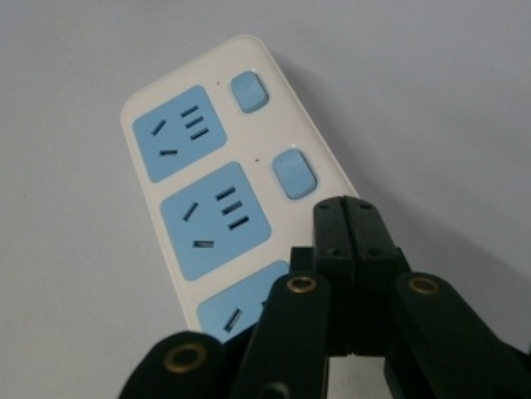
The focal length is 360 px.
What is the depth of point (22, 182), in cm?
19.1
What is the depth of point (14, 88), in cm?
21.8
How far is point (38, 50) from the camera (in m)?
0.23
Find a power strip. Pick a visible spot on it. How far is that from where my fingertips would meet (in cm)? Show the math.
Where the fingertips would meet: pixel (333, 220), depth ≈ 11.2 cm
Power strip: pixel (238, 167), depth ≈ 13.2 cm
Ahead = object depth − fingertip depth = 13.2 − 11.2 = 2.0 cm
Right of the fingertips ≈ -3.3 cm
Down from the fingertips ≈ -1.8 cm
Straight-line distance = √(ahead² + right² + down²) = √(2.0² + (-3.3)² + (-1.8)²) = 4.3 cm
